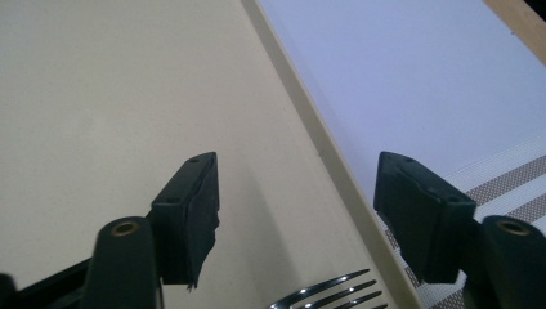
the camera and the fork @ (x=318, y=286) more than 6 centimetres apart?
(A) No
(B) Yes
B

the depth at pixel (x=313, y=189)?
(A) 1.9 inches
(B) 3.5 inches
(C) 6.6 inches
C

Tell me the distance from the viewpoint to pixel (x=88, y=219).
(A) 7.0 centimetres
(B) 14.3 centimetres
B

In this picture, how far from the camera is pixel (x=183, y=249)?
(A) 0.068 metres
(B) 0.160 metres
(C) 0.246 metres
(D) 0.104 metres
A

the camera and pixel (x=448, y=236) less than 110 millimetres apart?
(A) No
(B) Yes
B

